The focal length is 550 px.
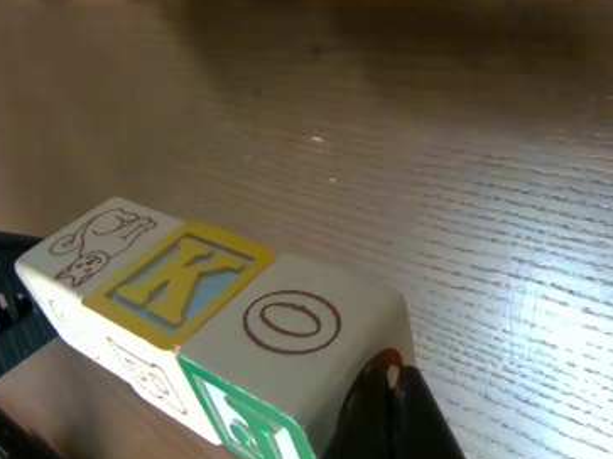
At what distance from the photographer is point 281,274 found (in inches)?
4.40

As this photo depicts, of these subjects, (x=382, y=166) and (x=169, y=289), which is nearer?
(x=169, y=289)

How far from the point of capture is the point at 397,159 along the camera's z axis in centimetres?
19.9

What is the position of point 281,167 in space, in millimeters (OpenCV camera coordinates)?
(-10, -27, 240)

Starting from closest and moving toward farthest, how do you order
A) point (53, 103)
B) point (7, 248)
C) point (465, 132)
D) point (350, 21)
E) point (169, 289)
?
point (169, 289) < point (7, 248) < point (465, 132) < point (350, 21) < point (53, 103)

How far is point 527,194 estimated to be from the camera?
168 mm

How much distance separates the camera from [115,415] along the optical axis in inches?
16.28

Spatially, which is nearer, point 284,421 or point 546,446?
point 284,421

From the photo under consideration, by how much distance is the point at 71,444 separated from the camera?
48.3 cm

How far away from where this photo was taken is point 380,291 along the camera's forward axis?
10.3cm

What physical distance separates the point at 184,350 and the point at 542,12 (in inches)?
5.28

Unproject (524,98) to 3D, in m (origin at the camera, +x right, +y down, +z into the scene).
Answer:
(0.068, -0.041, 0.162)

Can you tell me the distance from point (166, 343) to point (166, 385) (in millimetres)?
15

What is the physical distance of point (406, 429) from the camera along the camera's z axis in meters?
0.071

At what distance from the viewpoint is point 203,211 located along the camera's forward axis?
0.285m

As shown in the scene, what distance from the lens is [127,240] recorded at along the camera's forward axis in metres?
0.133

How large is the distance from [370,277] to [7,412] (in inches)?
19.54

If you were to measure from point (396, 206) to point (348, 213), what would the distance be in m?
0.023

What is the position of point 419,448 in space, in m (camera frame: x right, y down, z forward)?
(0.014, 0.027, 0.067)

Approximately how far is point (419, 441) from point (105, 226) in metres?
0.098

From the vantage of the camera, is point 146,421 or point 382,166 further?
point 146,421

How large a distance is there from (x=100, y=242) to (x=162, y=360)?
40 mm

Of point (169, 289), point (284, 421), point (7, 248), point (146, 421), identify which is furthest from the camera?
point (146, 421)
